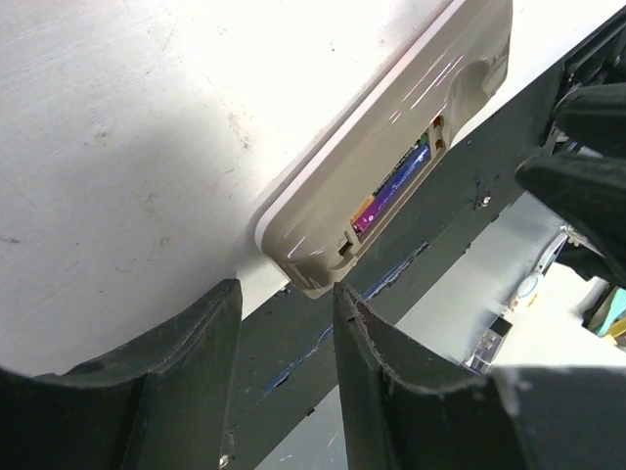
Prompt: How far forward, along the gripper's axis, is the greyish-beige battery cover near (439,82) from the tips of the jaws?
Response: Approximately 53 mm

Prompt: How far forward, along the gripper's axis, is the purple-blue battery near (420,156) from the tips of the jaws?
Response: Approximately 44 mm

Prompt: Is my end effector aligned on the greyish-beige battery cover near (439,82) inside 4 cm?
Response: No

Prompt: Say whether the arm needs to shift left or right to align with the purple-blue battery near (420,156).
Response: Right

